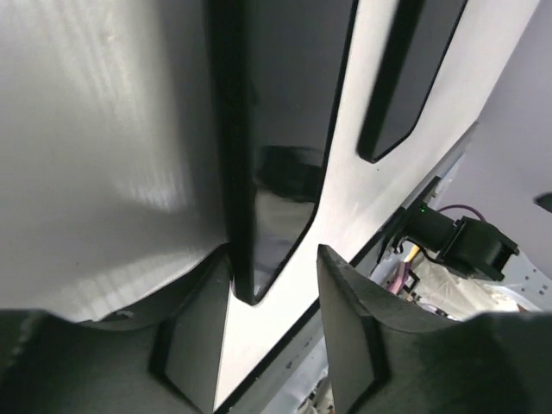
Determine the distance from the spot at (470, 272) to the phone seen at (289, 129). Approx. 481 mm.
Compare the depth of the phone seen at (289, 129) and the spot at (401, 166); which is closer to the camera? The phone seen at (289, 129).
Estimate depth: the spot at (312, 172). Approx. 167 mm.
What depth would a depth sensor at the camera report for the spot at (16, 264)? Approx. 86 mm.
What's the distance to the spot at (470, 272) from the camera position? Approx. 498 mm.
